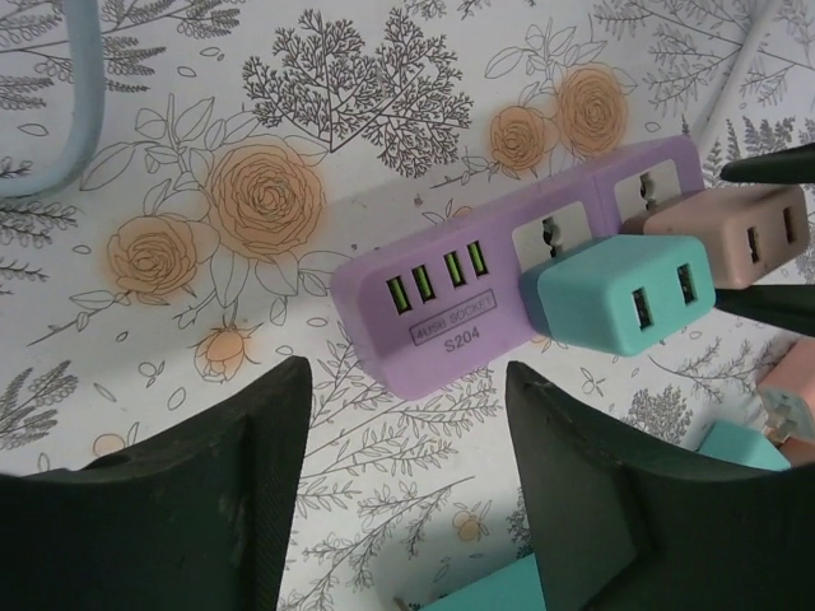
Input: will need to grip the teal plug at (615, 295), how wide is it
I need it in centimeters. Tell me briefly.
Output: That'd be about 5.7 cm.
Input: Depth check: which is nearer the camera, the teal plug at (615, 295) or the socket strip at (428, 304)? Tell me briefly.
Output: The teal plug is closer to the camera.
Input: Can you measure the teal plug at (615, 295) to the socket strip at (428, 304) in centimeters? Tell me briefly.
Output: Approximately 5.9 cm.
